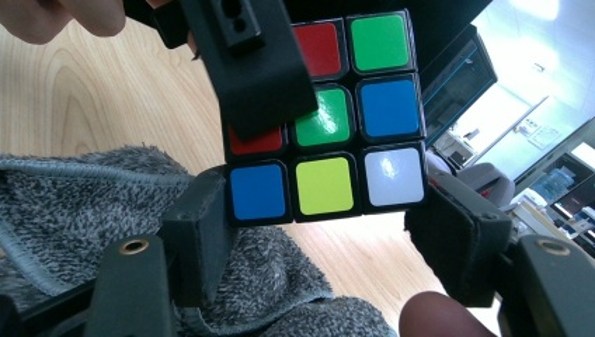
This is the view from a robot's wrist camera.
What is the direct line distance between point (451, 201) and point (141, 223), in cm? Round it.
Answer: ~11 centimetres
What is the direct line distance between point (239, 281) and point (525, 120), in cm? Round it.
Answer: ~473 centimetres
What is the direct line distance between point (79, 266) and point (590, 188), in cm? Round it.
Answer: ~199 centimetres
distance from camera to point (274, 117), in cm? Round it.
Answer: ~8 centimetres
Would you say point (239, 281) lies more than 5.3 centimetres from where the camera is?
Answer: Yes
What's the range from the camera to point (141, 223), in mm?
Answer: ~119 millimetres
